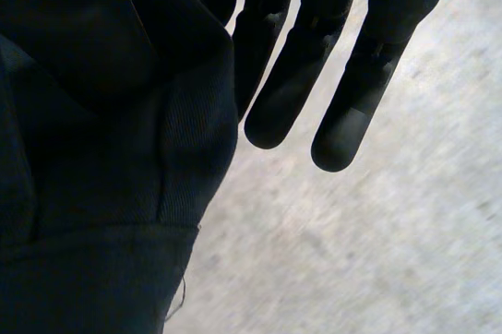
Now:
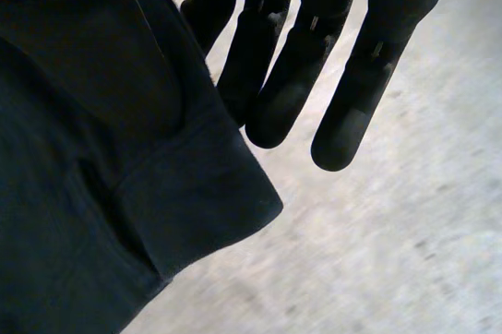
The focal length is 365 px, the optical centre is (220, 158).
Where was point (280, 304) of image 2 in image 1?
[342, 250]
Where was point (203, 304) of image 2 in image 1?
[278, 246]
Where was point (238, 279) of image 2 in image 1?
[307, 229]
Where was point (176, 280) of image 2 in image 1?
[258, 228]
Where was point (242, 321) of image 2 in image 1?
[309, 261]
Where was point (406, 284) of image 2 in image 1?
[461, 240]
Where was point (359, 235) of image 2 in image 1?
[419, 196]
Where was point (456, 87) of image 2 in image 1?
out of view
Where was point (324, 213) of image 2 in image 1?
[387, 176]
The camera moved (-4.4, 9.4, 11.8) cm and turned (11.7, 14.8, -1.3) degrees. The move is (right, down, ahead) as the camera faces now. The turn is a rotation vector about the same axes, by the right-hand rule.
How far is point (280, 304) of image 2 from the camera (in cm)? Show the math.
Match in image 1: (342, 250)
Lens distortion: small
With the camera's turn undone = (342, 250) rotated by (-11.7, -14.8, 1.3) degrees = (245, 330)
Disparity in x = 245 - 280 = -35 px
Pixels from centre = 245 - 220 = 25 px
Depth = (focal length × move right - pixels from centre × move ahead) / disparity = (365 × (-4.4) - 25 × 11.8) / (-35) = (-1606 - 295) / (-35) = -1901 / (-35) = 54.3 cm
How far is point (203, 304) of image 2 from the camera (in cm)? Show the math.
Match in image 1: (278, 246)
Lens distortion: small
With the camera's turn undone = (278, 246) rotated by (-11.7, -14.8, 1.3) degrees = (181, 330)
Disparity in y = 330 - 304 = 26 px
Pixels from centre = 330 - 158 = 172 px
Depth = (focal length × move down - pixels from centre × move ahead) / disparity = (365 × 9.4 - 172 × 11.8) / 26 = (3431 - 2029.6) / 26 = 1401.4 / 26 = 53.9 cm
